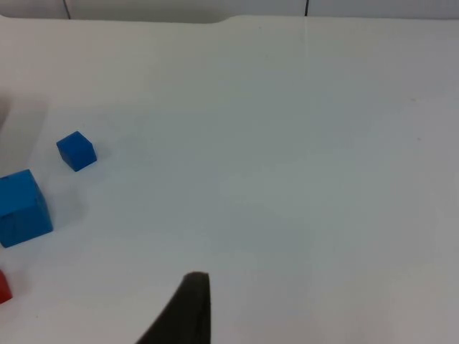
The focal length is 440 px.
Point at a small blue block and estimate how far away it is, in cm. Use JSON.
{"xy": [75, 151], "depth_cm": 49.7}
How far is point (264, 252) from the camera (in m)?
0.444
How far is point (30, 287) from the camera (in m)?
0.421
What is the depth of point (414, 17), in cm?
73.1
